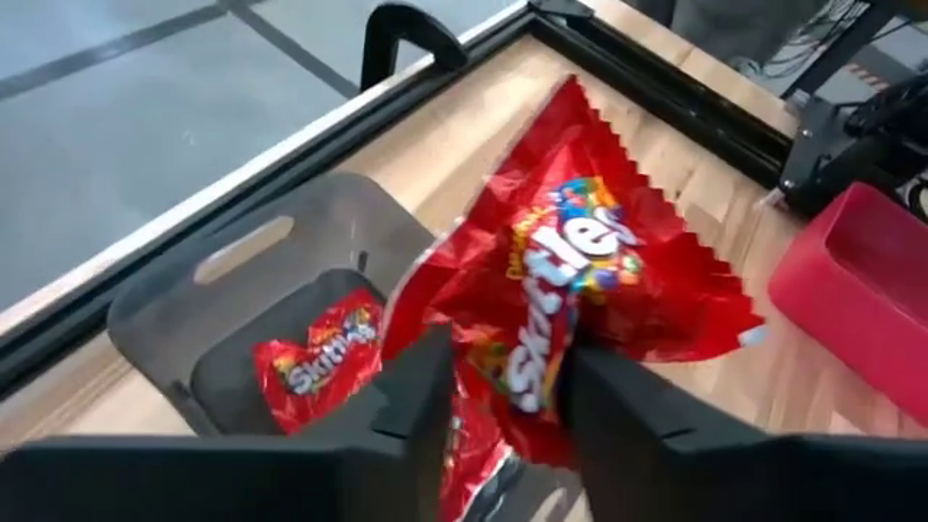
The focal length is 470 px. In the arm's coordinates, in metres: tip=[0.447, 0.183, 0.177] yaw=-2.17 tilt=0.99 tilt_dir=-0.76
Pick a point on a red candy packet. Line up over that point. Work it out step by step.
Red candy packet: pixel (580, 261)
Spot straight below the gripper: (510, 346)
Error right in the picture ≈ 0.005 m
Error up in the picture ≈ 0.003 m
Picture right, in the arm's axes = (cos(yaw), sin(yaw)) = (cos(-2.17), sin(-2.17)) = (-0.564, -0.826)
Picture up, in the arm's axes = (-sin(yaw), cos(yaw)) = (0.826, -0.564)
Move = error right × picture right + error up × picture up = 0.005 × (-0.564, -0.826) + 0.003 × (0.826, -0.564) = (0.000, -0.006) m
New position = tip + move = (0.447, 0.183) + (0.000, -0.006) = (0.447, 0.177) m
Distance to move = √(0.000² + (-0.006)²) = 0.006 m
Already lined up (within 0.02 m)? 0.006 < 0.02, so yes
